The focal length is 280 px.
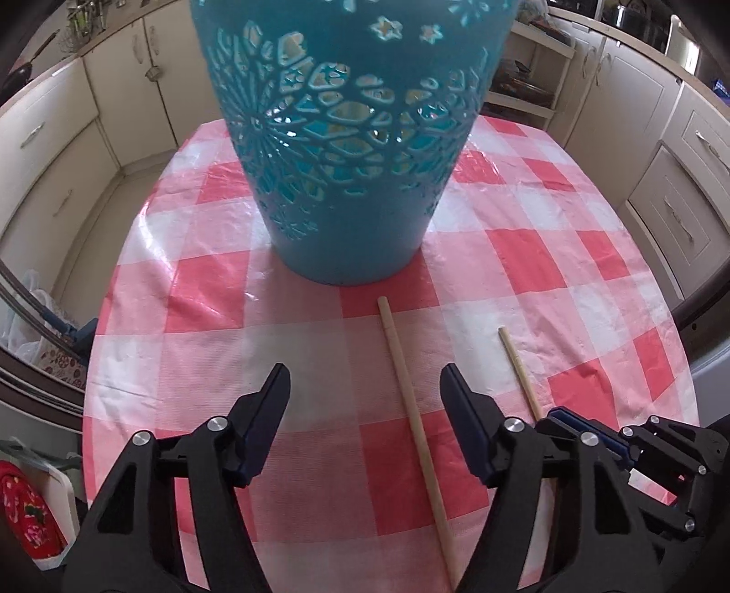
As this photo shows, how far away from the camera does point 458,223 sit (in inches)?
7.46

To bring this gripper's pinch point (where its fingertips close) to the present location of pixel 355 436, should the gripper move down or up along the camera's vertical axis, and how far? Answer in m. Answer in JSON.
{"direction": "down", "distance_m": 0.029}

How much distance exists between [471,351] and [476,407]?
5.9 cm

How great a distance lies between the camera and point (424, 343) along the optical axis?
0.142 meters

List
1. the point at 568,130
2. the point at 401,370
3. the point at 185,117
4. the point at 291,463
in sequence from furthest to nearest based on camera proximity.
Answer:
the point at 185,117 → the point at 568,130 → the point at 401,370 → the point at 291,463

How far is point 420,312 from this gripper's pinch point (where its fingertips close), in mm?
46

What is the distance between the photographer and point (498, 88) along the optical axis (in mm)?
639

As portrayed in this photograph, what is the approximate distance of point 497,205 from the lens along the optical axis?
0.669 ft

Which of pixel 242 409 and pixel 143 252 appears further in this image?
pixel 143 252

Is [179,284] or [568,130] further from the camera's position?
[568,130]

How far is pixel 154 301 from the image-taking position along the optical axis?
0.143m

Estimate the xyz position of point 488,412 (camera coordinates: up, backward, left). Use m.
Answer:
(-0.040, -0.082, -0.043)

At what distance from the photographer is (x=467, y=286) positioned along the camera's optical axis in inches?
6.38

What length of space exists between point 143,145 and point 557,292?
56.80 inches

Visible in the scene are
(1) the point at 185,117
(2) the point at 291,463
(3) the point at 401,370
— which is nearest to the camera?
(2) the point at 291,463

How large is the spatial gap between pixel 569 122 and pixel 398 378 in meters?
1.071

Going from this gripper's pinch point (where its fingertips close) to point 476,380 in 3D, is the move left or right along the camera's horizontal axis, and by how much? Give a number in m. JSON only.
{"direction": "right", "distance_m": 0.058}

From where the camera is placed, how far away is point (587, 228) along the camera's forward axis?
0.203 m

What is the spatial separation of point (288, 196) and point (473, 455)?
115 millimetres

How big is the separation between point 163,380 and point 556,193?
36.0cm

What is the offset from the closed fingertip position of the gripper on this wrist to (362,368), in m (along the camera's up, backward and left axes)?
(-0.001, -0.004, 0.000)

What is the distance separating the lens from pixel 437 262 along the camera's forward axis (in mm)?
170

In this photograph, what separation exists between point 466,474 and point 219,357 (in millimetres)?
137

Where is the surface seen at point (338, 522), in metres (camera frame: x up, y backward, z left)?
(-0.100, -0.093, 0.011)

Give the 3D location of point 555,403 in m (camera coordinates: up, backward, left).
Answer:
(-0.062, -0.123, -0.110)

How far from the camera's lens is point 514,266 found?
0.172 meters

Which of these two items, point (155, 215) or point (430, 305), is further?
point (155, 215)
